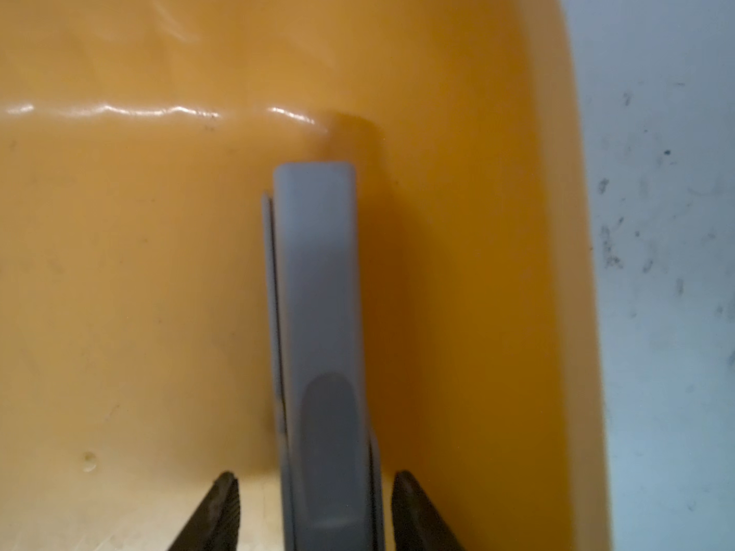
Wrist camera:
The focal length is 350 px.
Query: remaining gripper advance to the slim grey two-bar plastic pliers at pixel x=314, y=284, in cm? Just the number.
Result: 1.3
Query: Please say distance from gripper finger tip until the shallow yellow plastic tray at pixel x=35, y=253. Report lengths in cm. Just the number.
Result: 10.8
Query: Before grasping the slim grey two-bar plastic pliers at pixel x=314, y=284, what lateral and vertical alignment move is needed, in cm? Just the number. Count right and up as positive.
Result: (-0.1, 5.2)
